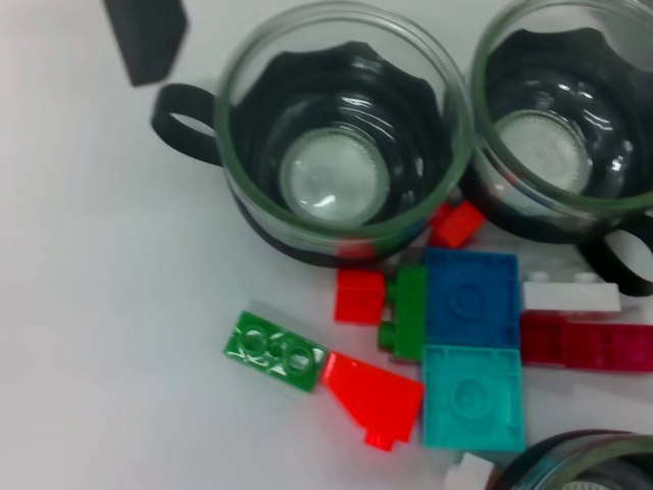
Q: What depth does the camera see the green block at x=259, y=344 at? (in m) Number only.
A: 0.204
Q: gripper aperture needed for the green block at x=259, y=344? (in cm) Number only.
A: 1.5
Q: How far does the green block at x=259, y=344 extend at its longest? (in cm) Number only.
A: 3.2
